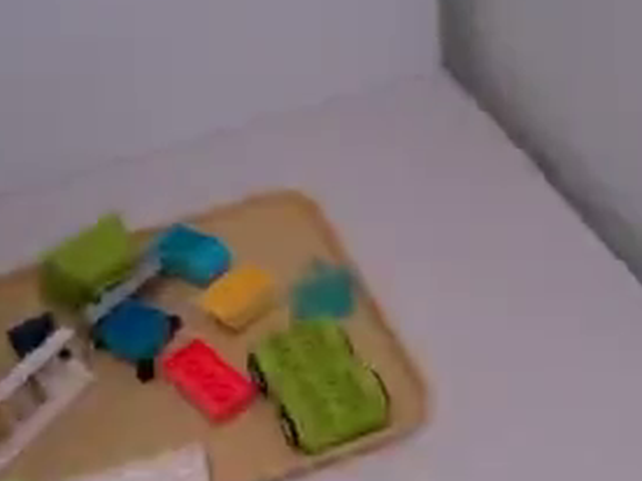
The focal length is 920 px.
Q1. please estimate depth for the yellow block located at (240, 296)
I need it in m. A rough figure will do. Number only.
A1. 0.62

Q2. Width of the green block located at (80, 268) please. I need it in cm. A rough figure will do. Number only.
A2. 4

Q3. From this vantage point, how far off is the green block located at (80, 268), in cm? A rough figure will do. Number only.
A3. 61

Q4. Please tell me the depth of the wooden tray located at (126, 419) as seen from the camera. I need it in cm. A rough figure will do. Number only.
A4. 57

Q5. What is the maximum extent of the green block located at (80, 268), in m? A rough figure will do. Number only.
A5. 0.07

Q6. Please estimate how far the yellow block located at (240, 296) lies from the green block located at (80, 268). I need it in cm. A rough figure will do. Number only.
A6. 11

